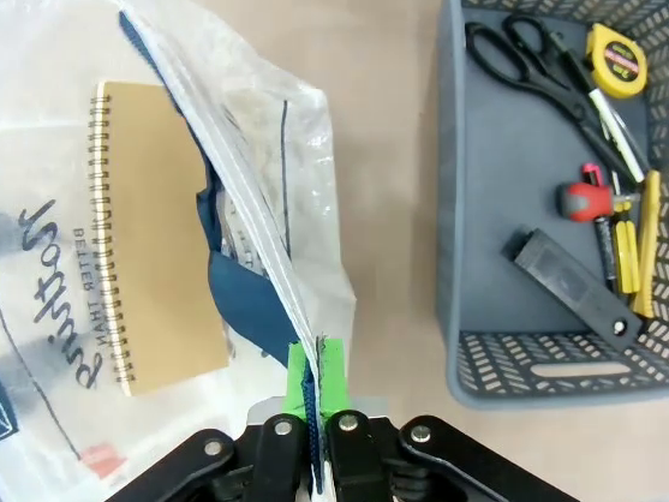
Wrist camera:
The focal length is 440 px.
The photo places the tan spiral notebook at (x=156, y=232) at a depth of 0.271 metres.
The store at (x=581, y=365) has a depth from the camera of 0.281 metres.
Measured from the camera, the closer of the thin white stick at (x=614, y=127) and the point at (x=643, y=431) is the thin white stick at (x=614, y=127).
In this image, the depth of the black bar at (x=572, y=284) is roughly 0.323 metres.
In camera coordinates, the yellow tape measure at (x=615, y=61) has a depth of 0.293 metres.
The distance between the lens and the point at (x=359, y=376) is 0.371 metres.
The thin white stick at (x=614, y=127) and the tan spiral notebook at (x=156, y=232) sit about 0.366 metres from each other.
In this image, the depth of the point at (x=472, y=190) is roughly 0.346 metres.
